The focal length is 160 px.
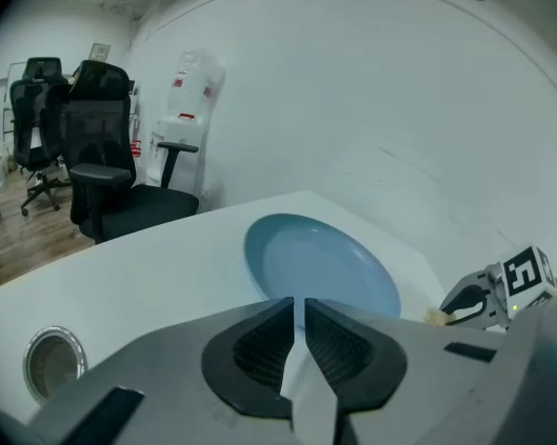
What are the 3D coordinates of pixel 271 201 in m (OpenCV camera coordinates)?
(-0.020, -0.056, 0.423)

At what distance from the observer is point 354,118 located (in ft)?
1.895

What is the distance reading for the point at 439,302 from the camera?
24.9 cm

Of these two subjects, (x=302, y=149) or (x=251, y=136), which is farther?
(x=251, y=136)

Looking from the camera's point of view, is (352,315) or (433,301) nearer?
(352,315)

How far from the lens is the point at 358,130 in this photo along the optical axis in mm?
585

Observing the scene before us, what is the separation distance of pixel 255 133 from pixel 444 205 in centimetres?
102.0

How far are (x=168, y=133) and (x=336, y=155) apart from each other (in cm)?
98.3

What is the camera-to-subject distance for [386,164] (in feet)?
1.851

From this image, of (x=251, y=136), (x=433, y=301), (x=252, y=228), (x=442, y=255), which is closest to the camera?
(x=252, y=228)

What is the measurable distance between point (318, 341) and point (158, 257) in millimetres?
188

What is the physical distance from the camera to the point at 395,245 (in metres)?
0.475

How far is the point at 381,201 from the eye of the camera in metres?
0.613

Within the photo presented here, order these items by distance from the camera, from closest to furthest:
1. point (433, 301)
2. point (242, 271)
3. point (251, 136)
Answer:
point (242, 271) → point (433, 301) → point (251, 136)

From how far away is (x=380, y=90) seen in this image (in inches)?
19.06

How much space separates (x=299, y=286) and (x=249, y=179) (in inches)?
32.61

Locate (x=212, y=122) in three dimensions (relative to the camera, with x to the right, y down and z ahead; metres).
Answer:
(-0.470, -0.682, 0.970)

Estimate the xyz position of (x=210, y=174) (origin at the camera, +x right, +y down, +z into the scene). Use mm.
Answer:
(-490, -341, 1083)

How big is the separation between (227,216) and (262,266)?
0.437 ft

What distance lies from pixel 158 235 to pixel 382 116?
82.7 cm

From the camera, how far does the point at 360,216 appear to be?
0.672 metres

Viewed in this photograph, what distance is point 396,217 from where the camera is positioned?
1.951 ft
